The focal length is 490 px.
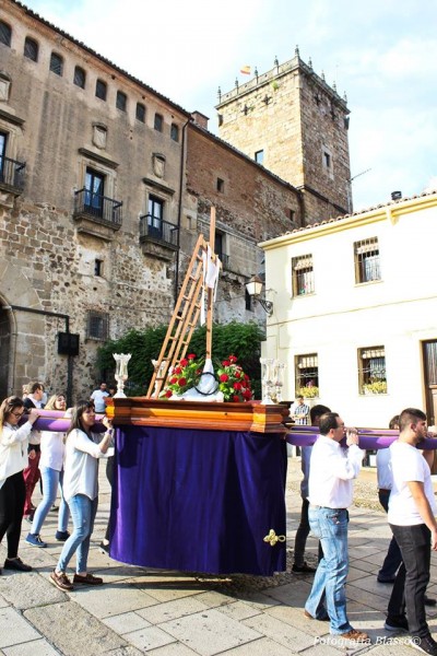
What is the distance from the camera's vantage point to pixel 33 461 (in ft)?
22.4

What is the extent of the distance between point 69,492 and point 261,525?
1675mm

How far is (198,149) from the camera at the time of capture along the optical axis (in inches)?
940

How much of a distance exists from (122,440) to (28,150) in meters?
15.7

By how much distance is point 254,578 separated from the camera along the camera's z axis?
4.61m

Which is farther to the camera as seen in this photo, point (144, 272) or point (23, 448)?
point (144, 272)

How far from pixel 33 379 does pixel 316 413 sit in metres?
13.2

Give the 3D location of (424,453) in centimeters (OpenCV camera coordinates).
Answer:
(192, 117, 462)

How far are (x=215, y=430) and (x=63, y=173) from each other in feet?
53.4

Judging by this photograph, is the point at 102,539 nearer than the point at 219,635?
No

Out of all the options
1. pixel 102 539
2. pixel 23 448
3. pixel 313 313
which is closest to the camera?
pixel 23 448

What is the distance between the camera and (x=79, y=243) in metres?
18.2

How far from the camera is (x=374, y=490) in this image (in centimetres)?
955

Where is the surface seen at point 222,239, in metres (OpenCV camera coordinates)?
(0.19, -4.39, 24.70)

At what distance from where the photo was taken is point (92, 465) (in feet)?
14.4

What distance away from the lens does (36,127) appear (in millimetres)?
17281

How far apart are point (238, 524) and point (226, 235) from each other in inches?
849

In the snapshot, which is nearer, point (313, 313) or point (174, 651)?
point (174, 651)

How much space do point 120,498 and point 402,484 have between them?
88.5 inches

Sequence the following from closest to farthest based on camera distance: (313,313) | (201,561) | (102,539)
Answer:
(201,561)
(102,539)
(313,313)

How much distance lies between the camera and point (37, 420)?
4.79 m

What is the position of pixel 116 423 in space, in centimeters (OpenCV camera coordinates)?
(-86, 80, 416)

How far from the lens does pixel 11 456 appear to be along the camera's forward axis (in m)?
4.66
